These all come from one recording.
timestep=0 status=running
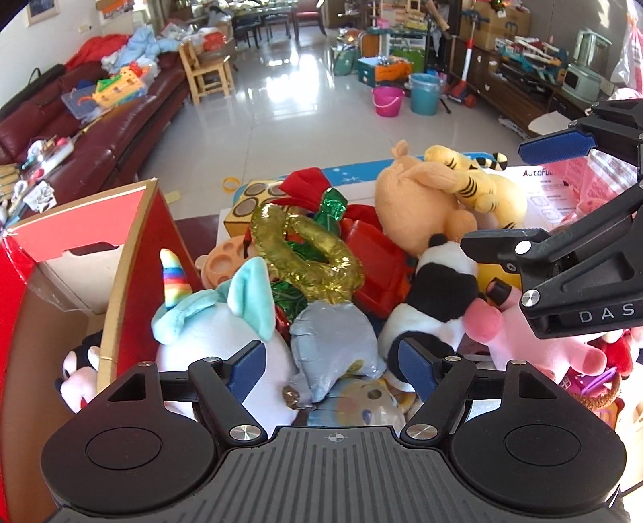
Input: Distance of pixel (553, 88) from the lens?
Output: About 40.3 in.
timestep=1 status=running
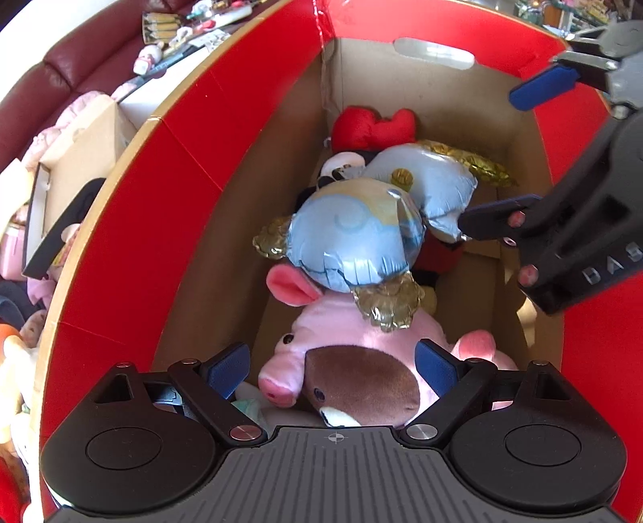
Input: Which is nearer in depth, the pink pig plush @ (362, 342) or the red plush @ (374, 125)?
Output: The pink pig plush, I think.
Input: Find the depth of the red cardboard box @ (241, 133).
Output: 6.6 in, roughly.
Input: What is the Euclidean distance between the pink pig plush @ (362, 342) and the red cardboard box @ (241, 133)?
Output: I'd say 5.9 in.
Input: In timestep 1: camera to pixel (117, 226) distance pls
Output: Around 4.0 in.
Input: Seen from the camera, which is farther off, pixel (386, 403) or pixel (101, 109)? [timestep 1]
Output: It's pixel (101, 109).
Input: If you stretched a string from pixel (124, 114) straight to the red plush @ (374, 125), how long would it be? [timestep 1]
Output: The distance is about 19.8 in.
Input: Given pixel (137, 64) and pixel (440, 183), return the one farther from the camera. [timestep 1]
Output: Looks like pixel (137, 64).
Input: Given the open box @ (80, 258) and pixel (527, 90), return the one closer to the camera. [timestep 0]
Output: Pretty sure it's the open box @ (80, 258).
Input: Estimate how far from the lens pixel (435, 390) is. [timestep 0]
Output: I'd say 3.0 in.
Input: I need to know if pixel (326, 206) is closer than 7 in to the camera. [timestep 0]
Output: nope
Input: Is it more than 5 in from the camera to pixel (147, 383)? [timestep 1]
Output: nope
